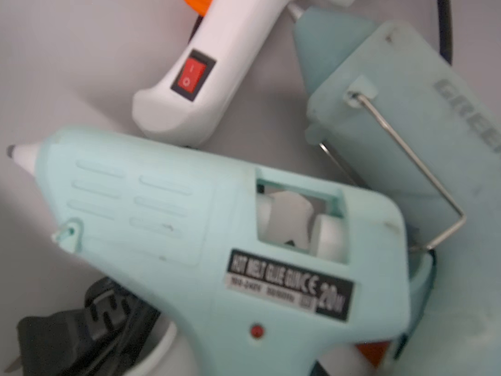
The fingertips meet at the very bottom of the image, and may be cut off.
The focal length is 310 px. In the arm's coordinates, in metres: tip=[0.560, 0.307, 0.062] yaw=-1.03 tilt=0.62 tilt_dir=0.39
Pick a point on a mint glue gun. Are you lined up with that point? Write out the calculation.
Mint glue gun: pixel (206, 235)
Spot straight below the gripper: (211, 372)
Offset right in the picture ≈ -0.005 m
Offset up in the picture ≈ 0.039 m
Picture right, in the arm's axes = (cos(yaw), sin(yaw)) = (cos(-1.03), sin(-1.03)) = (0.515, -0.857)
Picture up, in the arm's axes = (-sin(yaw), cos(yaw)) = (0.857, 0.515)
Move = offset right × picture right + offset up × picture up = -0.005 × (0.515, -0.857) + 0.039 × (0.857, 0.515) = (0.031, 0.024) m
New position = tip + move = (0.560, 0.307) + (0.031, 0.024) = (0.591, 0.331) m
Distance to move = √(0.031² + 0.024²) = 0.039 m
Lined up (within 0.02 m)? 0.039 ≥ 0.02, so no
